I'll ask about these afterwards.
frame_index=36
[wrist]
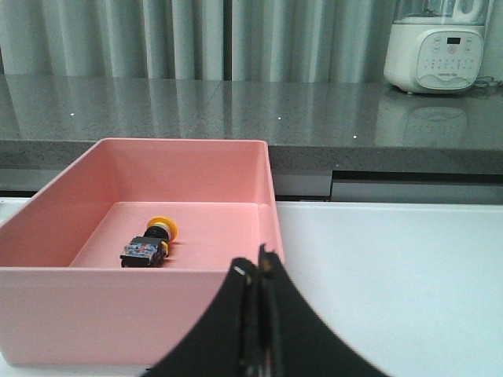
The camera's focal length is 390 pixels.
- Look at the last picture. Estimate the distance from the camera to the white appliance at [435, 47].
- approx. 89.6 centimeters
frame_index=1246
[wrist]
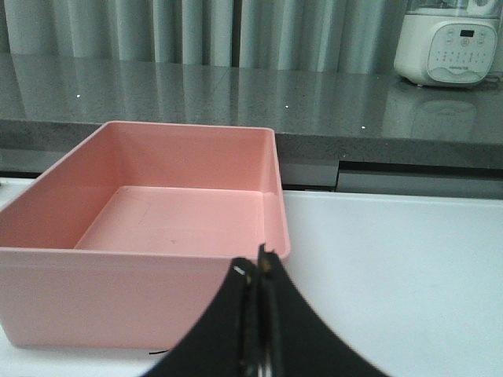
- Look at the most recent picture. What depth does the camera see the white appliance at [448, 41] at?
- approx. 88.0 centimeters
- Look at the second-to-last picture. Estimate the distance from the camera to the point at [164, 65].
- approx. 118.9 centimeters
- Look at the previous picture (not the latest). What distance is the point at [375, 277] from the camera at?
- approx. 43.7 centimeters
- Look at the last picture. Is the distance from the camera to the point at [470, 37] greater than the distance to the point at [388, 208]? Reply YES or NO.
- YES
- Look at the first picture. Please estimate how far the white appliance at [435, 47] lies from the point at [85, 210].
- approx. 82.7 centimeters
